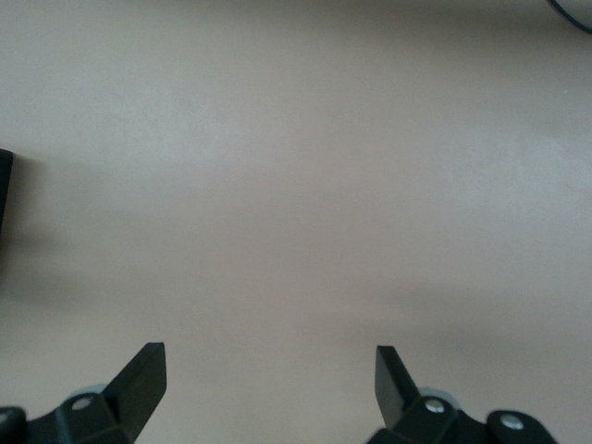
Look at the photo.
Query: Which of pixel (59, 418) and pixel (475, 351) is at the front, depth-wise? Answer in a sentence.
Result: When pixel (59, 418) and pixel (475, 351) are compared by distance to the camera, the closer is pixel (59, 418).
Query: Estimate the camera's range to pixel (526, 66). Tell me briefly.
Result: Pixel (526, 66) is at a depth of 548 mm.
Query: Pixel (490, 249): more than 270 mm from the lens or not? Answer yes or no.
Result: yes
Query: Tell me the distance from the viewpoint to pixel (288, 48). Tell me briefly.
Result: The camera's distance to pixel (288, 48) comes out to 557 mm.
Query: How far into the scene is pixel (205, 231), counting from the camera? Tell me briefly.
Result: The camera sees pixel (205, 231) at a depth of 581 mm.
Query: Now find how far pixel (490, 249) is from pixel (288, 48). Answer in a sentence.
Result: Pixel (490, 249) lies at a distance from pixel (288, 48) of about 452 mm.
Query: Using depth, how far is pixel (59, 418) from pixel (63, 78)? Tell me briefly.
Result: Straight-line distance, pixel (59, 418) to pixel (63, 78): 634 mm.
